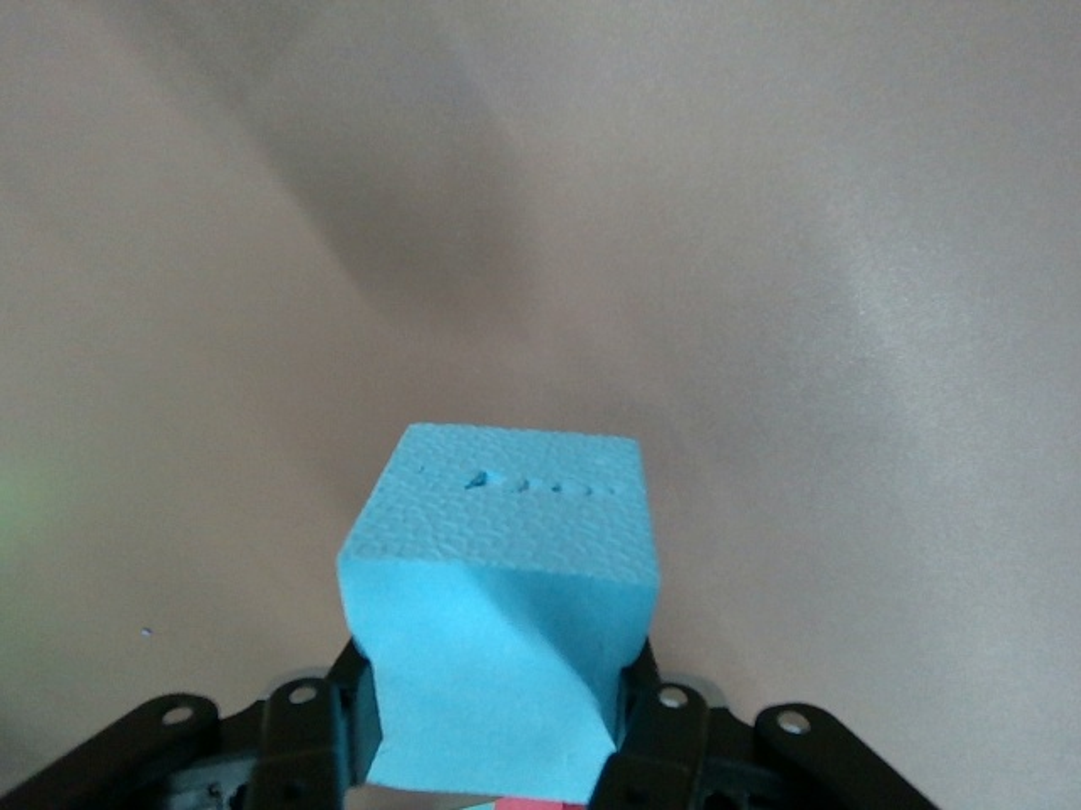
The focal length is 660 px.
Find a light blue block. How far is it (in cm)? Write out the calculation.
Pixel: (500, 581)
Edge pixels: (343, 599), (646, 623)
Span in pixels = √((646 - 343)² + (623 - 599)²) = 304 px
Real span ≈ 5.7 cm
Depth = focal length · real span / span in pixels = 660 · 5.7 / 304 = 12.4 cm
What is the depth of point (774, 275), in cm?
24.5
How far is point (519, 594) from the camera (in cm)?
12.0
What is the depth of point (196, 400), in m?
0.315
